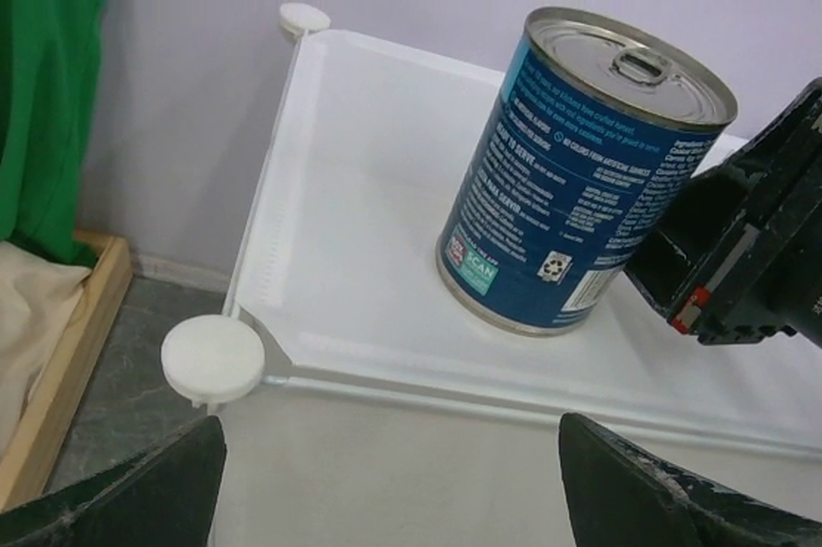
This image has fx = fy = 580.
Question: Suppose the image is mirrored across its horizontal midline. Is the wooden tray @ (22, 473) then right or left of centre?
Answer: left

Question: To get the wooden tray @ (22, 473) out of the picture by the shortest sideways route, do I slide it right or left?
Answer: left

